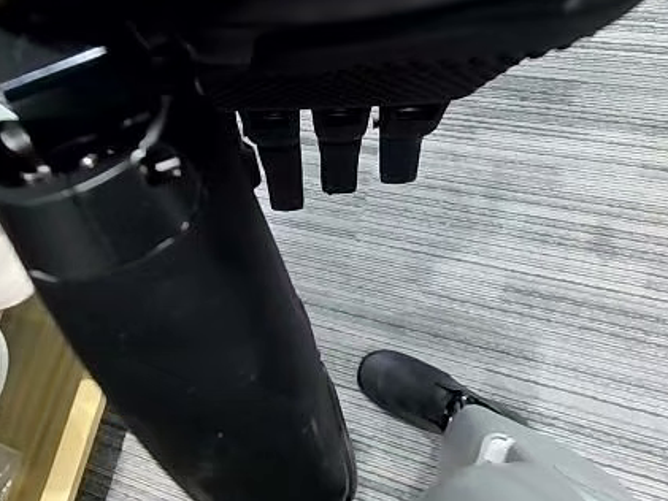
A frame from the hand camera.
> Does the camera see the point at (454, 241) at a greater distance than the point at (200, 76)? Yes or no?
yes
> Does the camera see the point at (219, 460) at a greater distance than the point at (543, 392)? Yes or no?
no
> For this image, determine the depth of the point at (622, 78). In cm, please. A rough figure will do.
63 cm
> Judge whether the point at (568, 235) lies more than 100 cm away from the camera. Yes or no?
no
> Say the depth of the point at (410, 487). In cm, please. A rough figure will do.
56 cm
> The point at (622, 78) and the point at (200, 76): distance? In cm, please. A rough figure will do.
71 cm
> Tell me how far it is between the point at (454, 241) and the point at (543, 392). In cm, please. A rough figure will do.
20 cm
